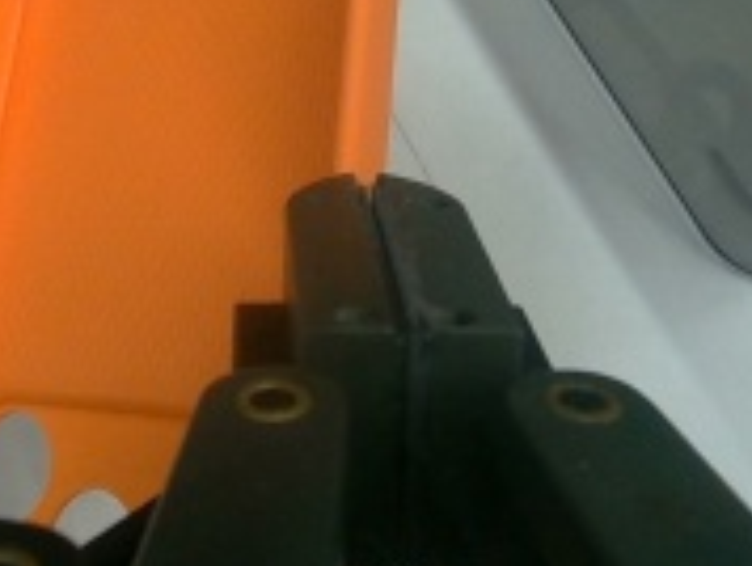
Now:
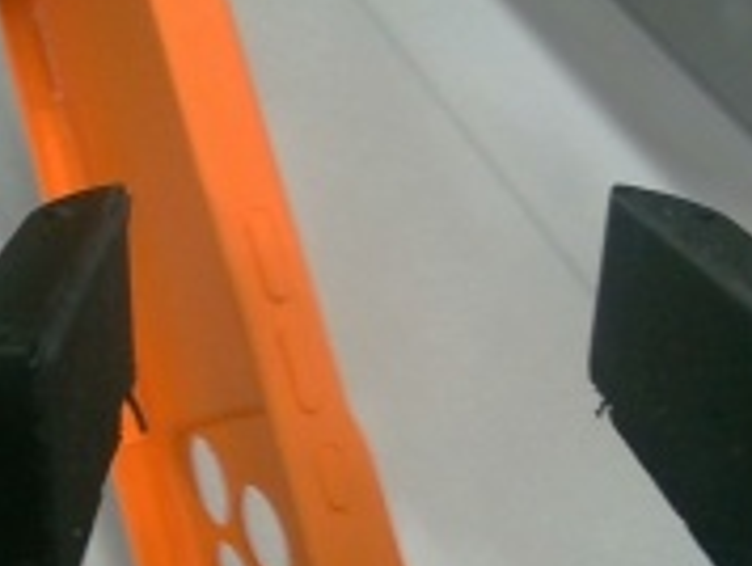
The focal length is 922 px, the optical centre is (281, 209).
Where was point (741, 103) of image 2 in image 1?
[627, 90]
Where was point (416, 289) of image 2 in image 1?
hidden
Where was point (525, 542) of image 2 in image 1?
hidden
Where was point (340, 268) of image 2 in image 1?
hidden
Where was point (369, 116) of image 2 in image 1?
hidden
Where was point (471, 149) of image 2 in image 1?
hidden
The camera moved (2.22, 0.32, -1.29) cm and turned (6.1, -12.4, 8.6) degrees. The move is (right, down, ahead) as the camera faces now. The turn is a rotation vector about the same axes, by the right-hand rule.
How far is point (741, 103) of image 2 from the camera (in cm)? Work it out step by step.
Same point in image 1: (627, 90)
Lens distortion: small
Corrected for the turn = (627, 90) rotated by (-6.1, 12.4, -8.6) degrees = (855, 110)
Disparity in x = 855 − 741 = 114 px
Pixels from centre = 855 − 281 = 574 px
Depth = (focal length × move right − pixels from centre × move ahead) ÷ disparity = (922 × 2.22 − 574 × (-1.29)) ÷ 114 = (2046.84 − (-740.46)) ÷ 114 = 2787.3 ÷ 114 = 24.5 cm
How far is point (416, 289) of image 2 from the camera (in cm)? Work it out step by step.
Same point in image 1: hidden, so can't triangulate
Estimated depth ≈ 24.0 cm
